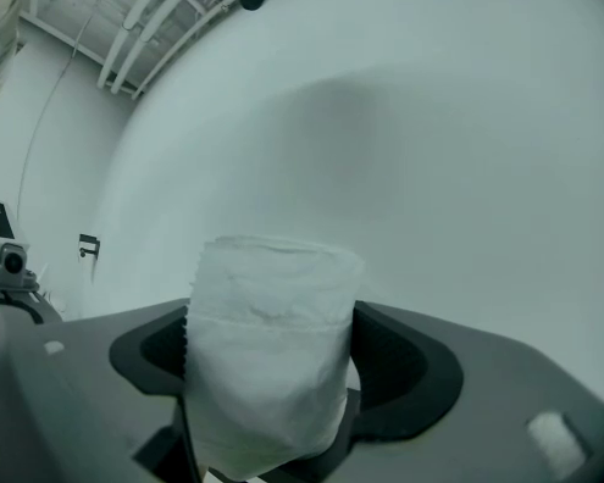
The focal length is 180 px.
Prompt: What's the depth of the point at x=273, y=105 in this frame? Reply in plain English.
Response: That's 21.0 centimetres.

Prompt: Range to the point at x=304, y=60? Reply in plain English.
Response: It's about 20.1 centimetres away.

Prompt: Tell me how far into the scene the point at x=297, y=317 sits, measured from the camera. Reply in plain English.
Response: Around 7.0 centimetres.

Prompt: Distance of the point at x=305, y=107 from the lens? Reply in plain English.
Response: It's 18.7 centimetres away.

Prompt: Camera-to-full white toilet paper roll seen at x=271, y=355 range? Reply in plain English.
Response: Around 6.6 centimetres.

